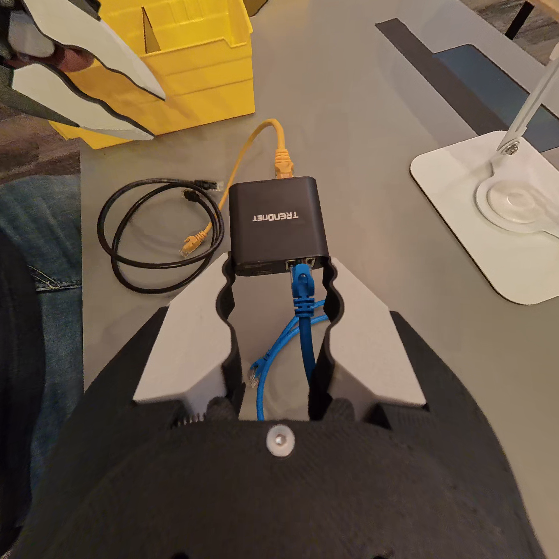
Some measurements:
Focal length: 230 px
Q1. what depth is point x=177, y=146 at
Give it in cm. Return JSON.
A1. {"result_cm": 36.9}

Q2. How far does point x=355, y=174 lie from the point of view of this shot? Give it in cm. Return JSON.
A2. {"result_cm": 32.7}

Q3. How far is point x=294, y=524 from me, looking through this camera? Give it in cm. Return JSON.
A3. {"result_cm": 3.9}

